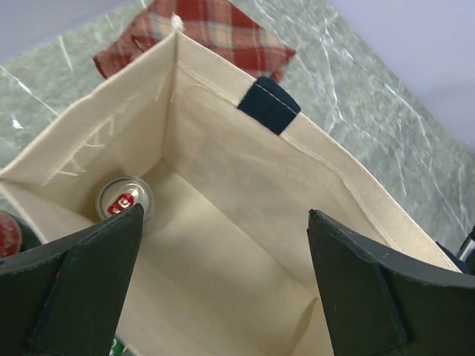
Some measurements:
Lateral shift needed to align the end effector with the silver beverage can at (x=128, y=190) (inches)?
left: 3.9 in
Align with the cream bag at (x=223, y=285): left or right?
left
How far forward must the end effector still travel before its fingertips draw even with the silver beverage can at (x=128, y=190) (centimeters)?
8.5 cm
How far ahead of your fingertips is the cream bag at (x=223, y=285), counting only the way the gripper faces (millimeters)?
61 mm
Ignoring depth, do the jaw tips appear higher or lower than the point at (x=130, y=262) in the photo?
higher
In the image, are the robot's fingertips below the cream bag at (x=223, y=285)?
no
